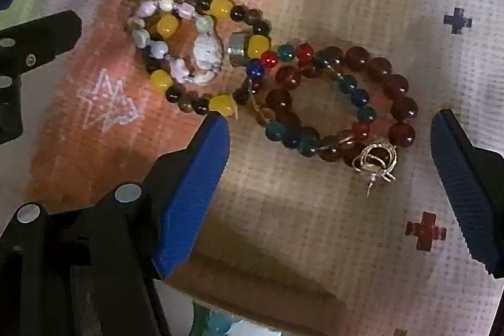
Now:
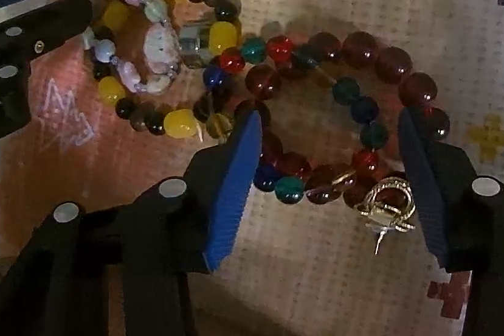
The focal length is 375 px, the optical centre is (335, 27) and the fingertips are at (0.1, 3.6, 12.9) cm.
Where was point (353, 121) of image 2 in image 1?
[352, 106]
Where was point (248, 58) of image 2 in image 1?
[282, 58]
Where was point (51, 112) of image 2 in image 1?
[100, 96]
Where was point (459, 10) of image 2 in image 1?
[425, 36]
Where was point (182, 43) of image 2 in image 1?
[227, 47]
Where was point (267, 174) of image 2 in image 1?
[293, 136]
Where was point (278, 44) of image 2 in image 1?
[304, 49]
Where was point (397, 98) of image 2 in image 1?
[381, 91]
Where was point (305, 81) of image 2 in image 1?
[317, 79]
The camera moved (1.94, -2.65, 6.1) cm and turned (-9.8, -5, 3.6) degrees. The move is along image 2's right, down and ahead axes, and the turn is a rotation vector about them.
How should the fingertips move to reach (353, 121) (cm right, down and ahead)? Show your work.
Match in image 1: (352, 106)
Lens distortion: small
Corrected for the turn = (352, 106) rotated by (9.8, 5, -3.6) degrees = (387, 39)
Shift in y = 39 − 121 = -82 px
Pixels from centre = 39 − 27 = 12 px
Depth = (focal length × move down − pixels from centre × move ahead) / shift = (375 × (-2.65) − 12 × 6.1) / (-82) = (-993.75 − 73.2) / (-82) = -1066.95 / (-82) = 13.0 cm
Right of the camera = (x − centre x) × depth / focal length = (353 − 335) × 13.0 / 375 = 0.6 cm
Down from the camera = (y − centre y) × depth / focal length = (121 − 27) × 13.0 / 375 = 3.3 cm
From the fingertips = (right, down, depth) − fingertips = (0.6, 3.3, 13.0) − (0.1, 3.6, 12.9) = (0.5, -0.3, 0.1) cm
Between the fingers? yes
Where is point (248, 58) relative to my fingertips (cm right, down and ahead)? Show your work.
Match in image 1: (282, 58)
Lens distortion: small
Corrected for the turn = (282, 58) rotated by (9.8, 5, -3.6) degrees = (315, -4)
Shift in x = 315 − 248 = 67 px
Pixels from centre = 315 − 335 = -20 px
Depth = (focal length × move right − pixels from centre × move ahead) / shift = (375 × 1.94 − (-20) × 6.1) / 67 = (727.5 − (-122)) / 67 = 849.5 / 67 = 12.7 cm
Right of the camera = (x − centre x) × depth / focal length = (248 − 335) × 12.7 / 375 = -2.9 cm
Down from the camera = (y − centre y) × depth / focal length = (58 − 27) × 12.7 / 375 = 1.0 cm
From the fingertips = (right, down, depth) − fingertips = (-2.9, 1.0, 12.7) − (0.1, 3.6, 12.9) = (-3.0, -2.6, -0.2) cm
Between the fingers? no
